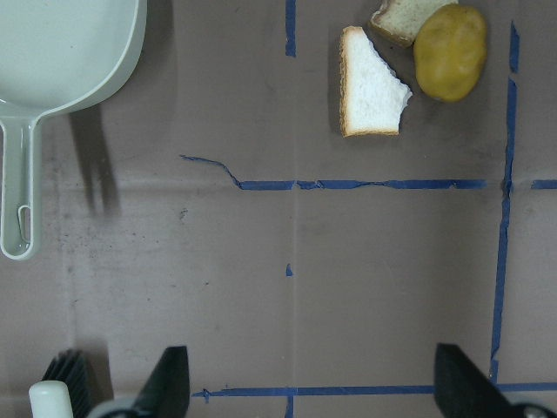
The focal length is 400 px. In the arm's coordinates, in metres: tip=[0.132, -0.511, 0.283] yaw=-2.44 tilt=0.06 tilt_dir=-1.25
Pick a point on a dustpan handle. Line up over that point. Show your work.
Dustpan handle: pixel (20, 218)
Going straight down, the gripper lands at: (286, 246)
Offset right in the image: about -0.239 m
Offset up in the image: about 0.045 m
Image right, in the arm's axes = (cos(yaw), sin(yaw)) = (cos(-2.44), sin(-2.44)) = (-0.764, -0.645)
Image up, in the arm's axes = (-sin(yaw), cos(yaw)) = (0.645, -0.764)
Move = offset right * image right + offset up * image up = -0.239 * (-0.764, -0.645) + 0.045 * (0.645, -0.764) = (0.212, 0.120) m
Target = tip + move = (0.132, -0.511) + (0.212, 0.120) = (0.344, -0.391) m
Distance to move = sqrt(0.212^2 + 0.120^2) = 0.244 m
Lined up before the move (within 0.02 m)? 0.244 >= 0.02, so no
